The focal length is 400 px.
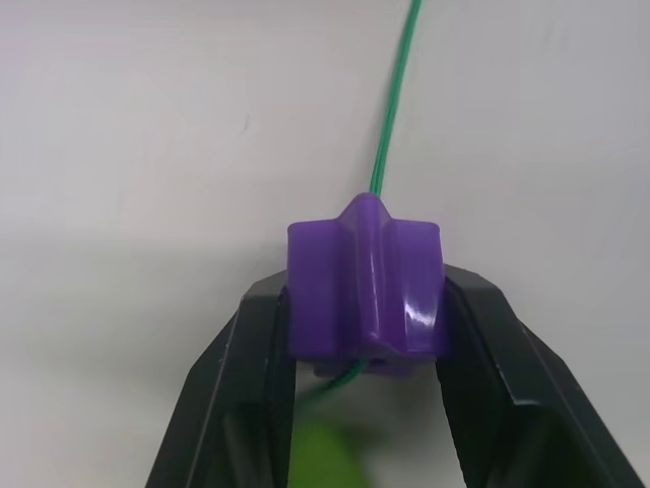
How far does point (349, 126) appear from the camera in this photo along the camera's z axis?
0.353 ft

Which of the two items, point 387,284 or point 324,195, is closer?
point 387,284

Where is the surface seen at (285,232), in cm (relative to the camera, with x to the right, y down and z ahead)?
(-1.0, -0.3, 10.5)

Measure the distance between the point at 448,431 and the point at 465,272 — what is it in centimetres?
3.3

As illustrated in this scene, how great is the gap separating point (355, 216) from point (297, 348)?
0.091 ft

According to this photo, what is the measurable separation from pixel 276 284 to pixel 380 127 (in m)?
0.052

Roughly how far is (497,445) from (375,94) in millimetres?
87

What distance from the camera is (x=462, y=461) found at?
7.4 centimetres

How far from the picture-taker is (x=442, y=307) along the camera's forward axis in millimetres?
76

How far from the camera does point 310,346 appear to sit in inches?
2.98

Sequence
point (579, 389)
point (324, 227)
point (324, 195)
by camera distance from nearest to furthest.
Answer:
point (579, 389)
point (324, 227)
point (324, 195)

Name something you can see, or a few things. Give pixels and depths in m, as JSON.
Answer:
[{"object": "purple block", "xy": [367, 290], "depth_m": 0.070}]

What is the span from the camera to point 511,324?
6.7 centimetres

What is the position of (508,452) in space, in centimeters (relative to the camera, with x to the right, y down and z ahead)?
(2.9, 3.3, 6.2)

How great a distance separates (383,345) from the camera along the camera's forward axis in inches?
2.66

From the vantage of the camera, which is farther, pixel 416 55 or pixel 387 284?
pixel 416 55

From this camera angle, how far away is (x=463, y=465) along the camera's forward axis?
0.073 metres

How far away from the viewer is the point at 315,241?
0.272ft
